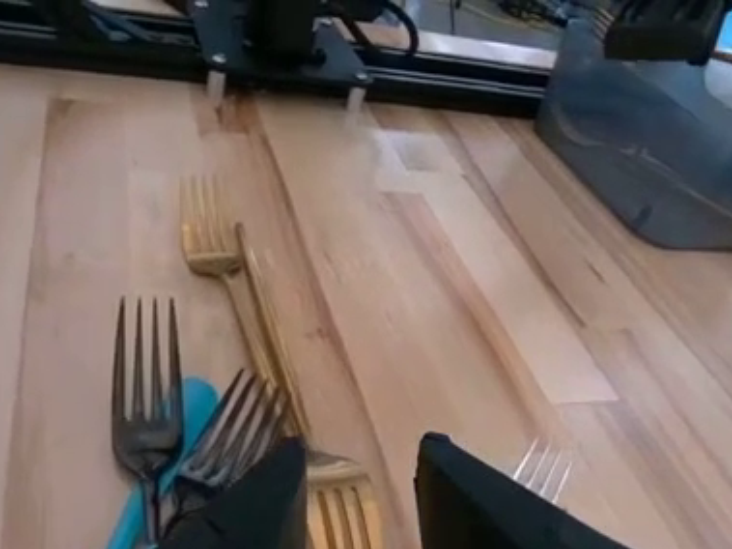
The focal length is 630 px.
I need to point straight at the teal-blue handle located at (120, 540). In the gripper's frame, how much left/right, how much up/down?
71 millimeters left; 70 millimeters down

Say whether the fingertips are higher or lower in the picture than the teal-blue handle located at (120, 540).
higher

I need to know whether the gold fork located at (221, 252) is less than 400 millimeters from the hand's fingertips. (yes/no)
yes

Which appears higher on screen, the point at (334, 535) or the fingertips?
the fingertips

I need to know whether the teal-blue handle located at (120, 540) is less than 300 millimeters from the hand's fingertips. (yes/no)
yes

